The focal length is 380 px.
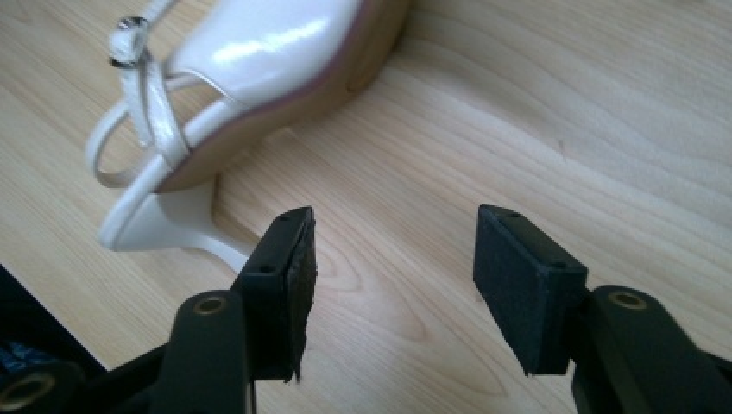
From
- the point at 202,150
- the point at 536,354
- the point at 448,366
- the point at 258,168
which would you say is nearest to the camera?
the point at 536,354

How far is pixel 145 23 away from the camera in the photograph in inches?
4.91

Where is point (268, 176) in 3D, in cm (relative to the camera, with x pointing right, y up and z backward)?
(-4.9, 1.5, -18.9)

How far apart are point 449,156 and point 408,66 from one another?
1.90 inches

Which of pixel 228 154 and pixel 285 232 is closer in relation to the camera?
pixel 285 232

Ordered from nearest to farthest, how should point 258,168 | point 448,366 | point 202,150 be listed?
point 202,150, point 448,366, point 258,168

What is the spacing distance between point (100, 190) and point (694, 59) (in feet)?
0.968

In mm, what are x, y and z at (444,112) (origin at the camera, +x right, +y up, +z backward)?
(37, 44, -174)

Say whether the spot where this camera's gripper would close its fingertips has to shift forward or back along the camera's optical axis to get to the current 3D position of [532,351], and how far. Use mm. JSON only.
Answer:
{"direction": "back", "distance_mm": 38}

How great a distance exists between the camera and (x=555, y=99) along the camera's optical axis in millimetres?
165

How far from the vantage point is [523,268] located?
0.246 feet

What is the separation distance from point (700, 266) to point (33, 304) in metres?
0.332

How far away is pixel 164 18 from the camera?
0.212 m

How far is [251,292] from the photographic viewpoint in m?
0.069

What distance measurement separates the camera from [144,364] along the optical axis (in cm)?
6.3

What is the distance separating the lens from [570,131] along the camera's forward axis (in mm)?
162

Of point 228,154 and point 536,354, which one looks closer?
point 536,354

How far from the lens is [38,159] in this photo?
220 mm

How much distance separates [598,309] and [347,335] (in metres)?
0.126

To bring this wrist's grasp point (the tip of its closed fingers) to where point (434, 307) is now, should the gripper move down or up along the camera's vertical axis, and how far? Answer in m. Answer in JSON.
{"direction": "down", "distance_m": 0.038}

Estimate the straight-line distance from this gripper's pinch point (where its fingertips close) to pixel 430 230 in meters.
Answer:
0.062

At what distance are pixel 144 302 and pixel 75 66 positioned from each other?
0.148 metres

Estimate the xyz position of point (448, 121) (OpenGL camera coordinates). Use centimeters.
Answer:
(3.8, 3.9, -17.3)

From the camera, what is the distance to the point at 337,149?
7.20 inches

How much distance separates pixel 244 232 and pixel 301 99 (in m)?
0.088

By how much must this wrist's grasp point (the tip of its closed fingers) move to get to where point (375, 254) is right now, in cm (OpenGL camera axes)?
(-0.4, -1.6, -6.2)

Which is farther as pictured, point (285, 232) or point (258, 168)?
point (258, 168)
